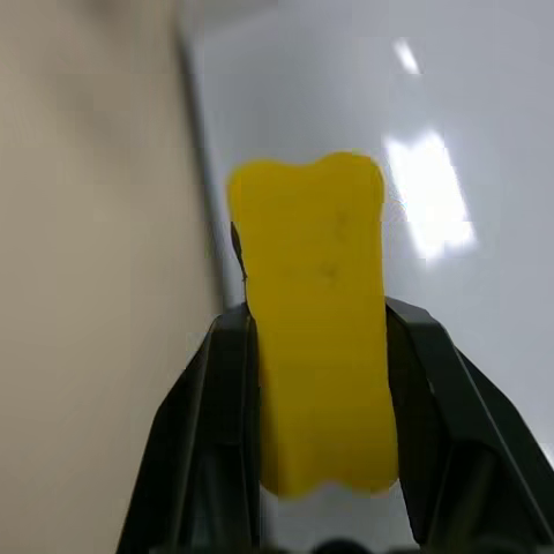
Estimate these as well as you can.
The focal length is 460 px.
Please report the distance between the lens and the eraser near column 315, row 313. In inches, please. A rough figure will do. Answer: The camera is 3 in from the eraser near column 315, row 313.
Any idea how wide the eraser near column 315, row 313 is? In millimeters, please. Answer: It's about 24 mm across.
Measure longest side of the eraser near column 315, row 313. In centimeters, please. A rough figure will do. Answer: I make the eraser near column 315, row 313 about 6 cm.
